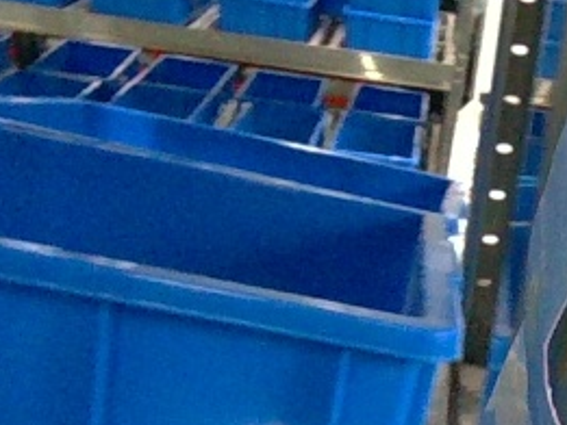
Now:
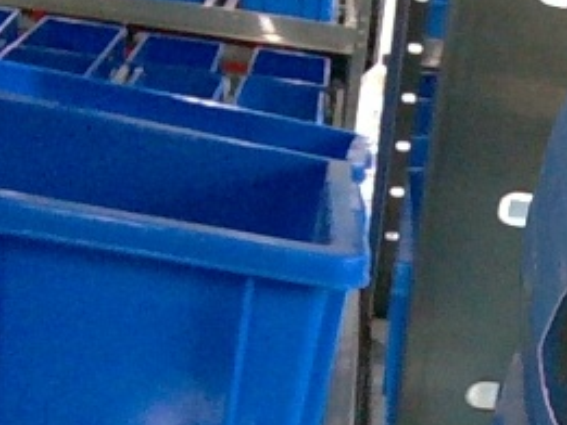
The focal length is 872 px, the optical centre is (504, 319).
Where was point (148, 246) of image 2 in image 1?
[253, 317]
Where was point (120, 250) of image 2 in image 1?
[227, 320]
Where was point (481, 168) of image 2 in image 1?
out of view
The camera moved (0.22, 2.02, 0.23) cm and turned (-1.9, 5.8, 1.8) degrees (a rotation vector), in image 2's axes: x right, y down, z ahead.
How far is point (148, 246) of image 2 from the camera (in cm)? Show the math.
In image 1: (253, 317)
Lens distortion: small
Without the rotation = (253, 317) rotated by (1.9, -5.8, -1.8) degrees = (154, 297)
Parallax in y = 297 - 246 = 51 px
Pixels from centre = 297 - 319 = -22 px
Depth = (focal length * move down - pixels from centre * move ahead) / parallax = (872 * 2.02 - (-22) * 0.23) / 51 = (1761.44 - (-5.06)) / 51 = 1766.5 / 51 = 34.6 cm
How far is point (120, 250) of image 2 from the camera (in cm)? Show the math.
In image 1: (227, 320)
Lens distortion: small
Without the rotation = (227, 320) rotated by (1.9, -5.8, -1.8) degrees = (126, 301)
Parallax in y = 301 - 250 = 51 px
Pixels from centre = 301 - 319 = -18 px
Depth = (focal length * move down - pixels from centre * move ahead) / parallax = (872 * 2.02 - (-18) * 0.23) / 51 = (1761.44 - (-4.14)) / 51 = 1765.58 / 51 = 34.6 cm
